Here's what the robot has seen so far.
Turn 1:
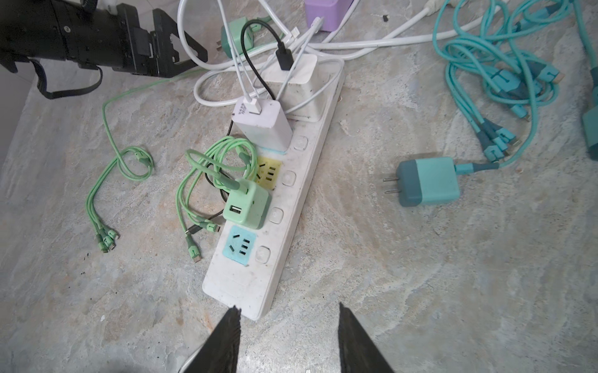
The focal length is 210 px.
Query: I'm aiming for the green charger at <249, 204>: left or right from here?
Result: Going by the photo, left.
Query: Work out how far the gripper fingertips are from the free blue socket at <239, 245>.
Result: My estimate: 154 millimetres.
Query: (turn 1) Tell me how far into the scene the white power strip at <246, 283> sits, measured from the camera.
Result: 225 millimetres or so.
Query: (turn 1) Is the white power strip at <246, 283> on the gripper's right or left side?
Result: Left, as far as I can tell.
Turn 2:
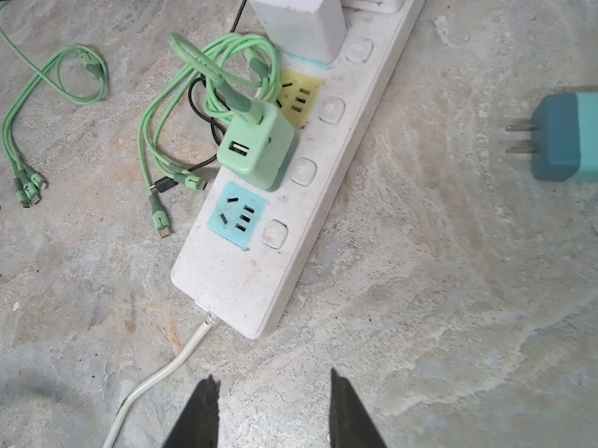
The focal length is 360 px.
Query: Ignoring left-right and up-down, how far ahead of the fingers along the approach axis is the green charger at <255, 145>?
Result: Roughly 125 millimetres ahead of the tips.
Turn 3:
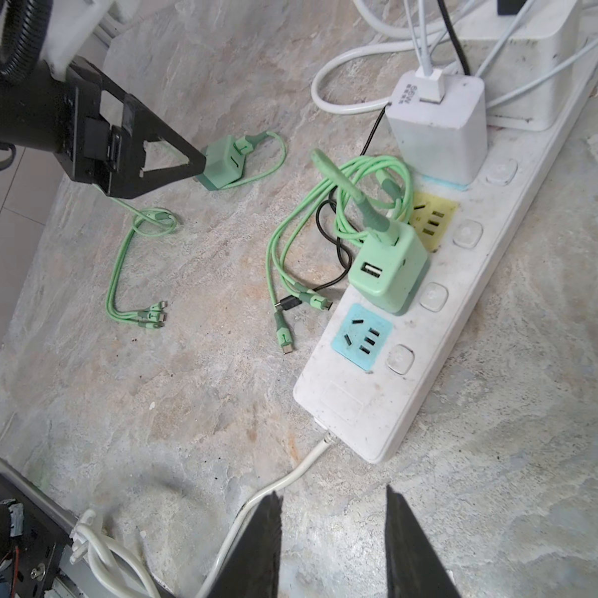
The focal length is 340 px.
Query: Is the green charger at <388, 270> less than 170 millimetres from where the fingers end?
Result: Yes
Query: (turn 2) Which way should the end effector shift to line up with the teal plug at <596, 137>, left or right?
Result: That's right.
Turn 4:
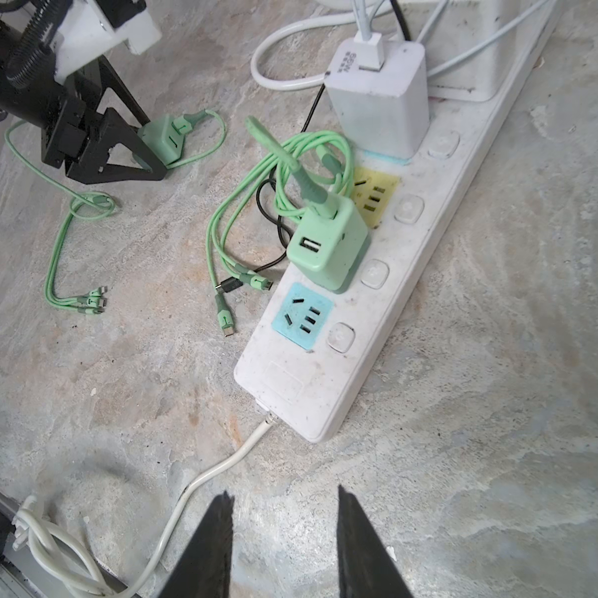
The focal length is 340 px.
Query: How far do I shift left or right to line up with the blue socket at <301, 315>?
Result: Should be 14 millimetres to the right.
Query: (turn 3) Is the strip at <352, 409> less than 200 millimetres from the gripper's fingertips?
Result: Yes
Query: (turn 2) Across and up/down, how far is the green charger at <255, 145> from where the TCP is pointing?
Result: Approximately 7 millimetres to the left and 22 millimetres up.
